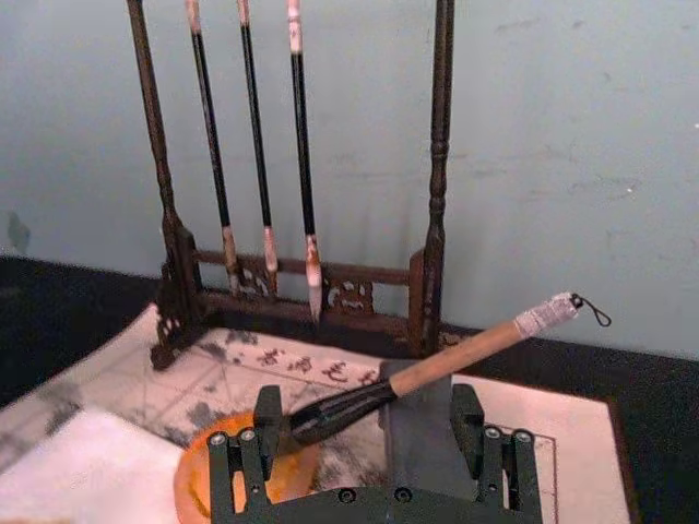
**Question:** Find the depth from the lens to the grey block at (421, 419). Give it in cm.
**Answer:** 25.5cm

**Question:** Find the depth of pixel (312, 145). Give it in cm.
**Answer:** 46.5cm

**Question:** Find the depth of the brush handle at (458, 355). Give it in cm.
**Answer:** 24.7cm

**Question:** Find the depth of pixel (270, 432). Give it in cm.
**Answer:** 14.2cm

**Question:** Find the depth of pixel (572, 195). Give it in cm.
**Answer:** 38.5cm

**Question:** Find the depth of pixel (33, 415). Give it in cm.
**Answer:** 37.0cm

